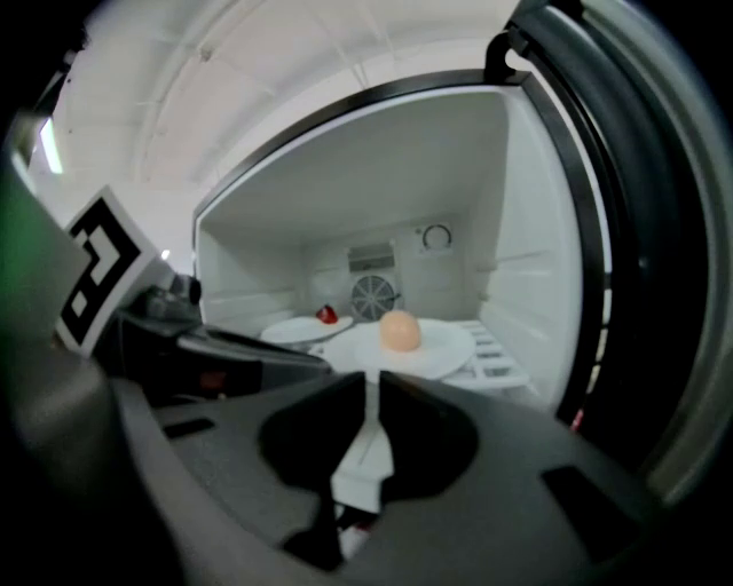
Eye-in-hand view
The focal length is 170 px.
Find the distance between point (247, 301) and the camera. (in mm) 253 mm.
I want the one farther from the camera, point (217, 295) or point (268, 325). Point (268, 325).
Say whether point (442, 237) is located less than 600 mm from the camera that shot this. Yes.
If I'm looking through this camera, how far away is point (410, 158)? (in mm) 127 mm.
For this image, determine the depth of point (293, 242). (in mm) 326 mm.
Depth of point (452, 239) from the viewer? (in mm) 256 mm.
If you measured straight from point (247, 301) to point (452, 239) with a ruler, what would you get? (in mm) 351 mm.
